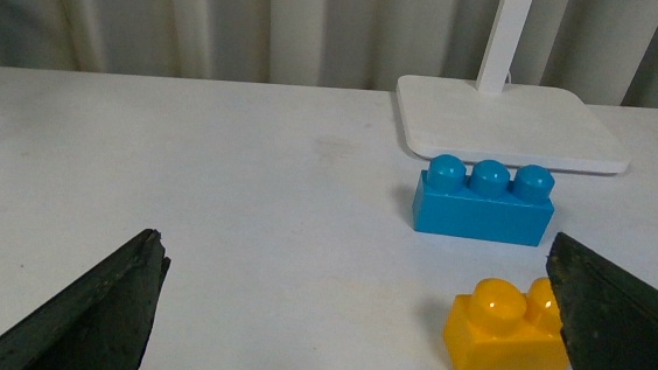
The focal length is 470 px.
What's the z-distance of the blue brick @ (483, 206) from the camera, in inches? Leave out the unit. 13.5
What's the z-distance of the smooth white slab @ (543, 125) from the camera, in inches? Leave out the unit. 19.2
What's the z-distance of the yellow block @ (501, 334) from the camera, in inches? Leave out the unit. 9.5
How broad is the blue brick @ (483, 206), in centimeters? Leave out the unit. 6.1
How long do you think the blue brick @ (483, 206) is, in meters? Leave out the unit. 0.099
